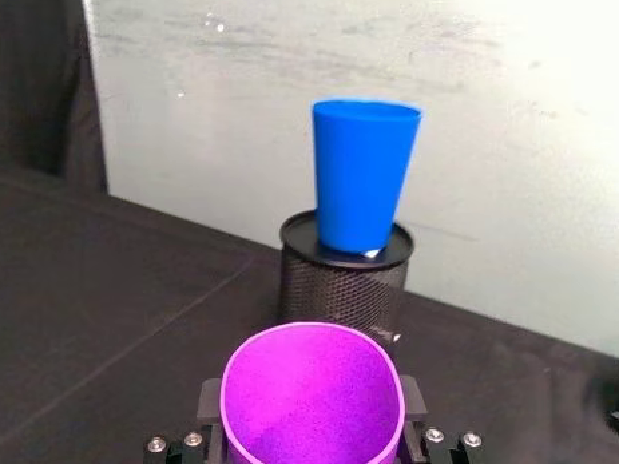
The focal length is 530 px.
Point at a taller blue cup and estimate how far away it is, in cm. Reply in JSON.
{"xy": [361, 138], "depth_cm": 28.1}
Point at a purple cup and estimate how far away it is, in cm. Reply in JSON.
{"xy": [312, 389], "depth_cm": 17.2}
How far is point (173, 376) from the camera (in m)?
0.348
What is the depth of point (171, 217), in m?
0.594
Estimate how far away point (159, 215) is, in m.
0.596
